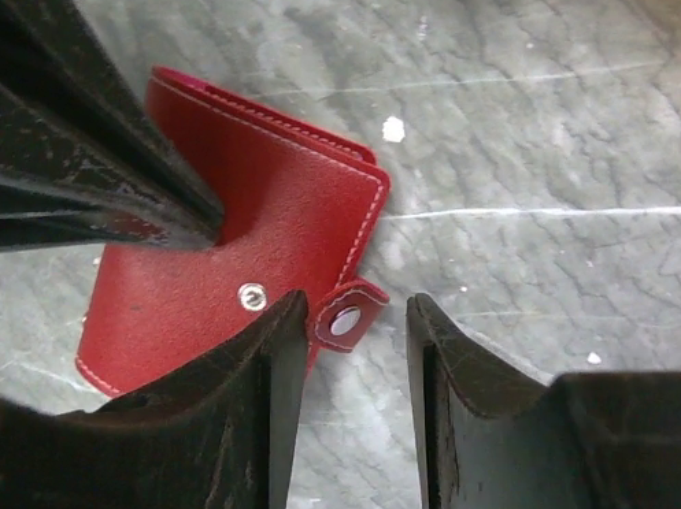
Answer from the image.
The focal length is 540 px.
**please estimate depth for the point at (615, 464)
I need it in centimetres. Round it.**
The depth is 3 cm.

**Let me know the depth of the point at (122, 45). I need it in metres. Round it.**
Estimated at 0.17 m.

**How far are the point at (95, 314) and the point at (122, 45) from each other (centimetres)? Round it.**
It's about 9 cm.

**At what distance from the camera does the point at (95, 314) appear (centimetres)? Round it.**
Somewhere near 19 cm.

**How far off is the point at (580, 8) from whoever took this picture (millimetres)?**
It's 142 mm away.

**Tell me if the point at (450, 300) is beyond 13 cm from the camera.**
Yes.

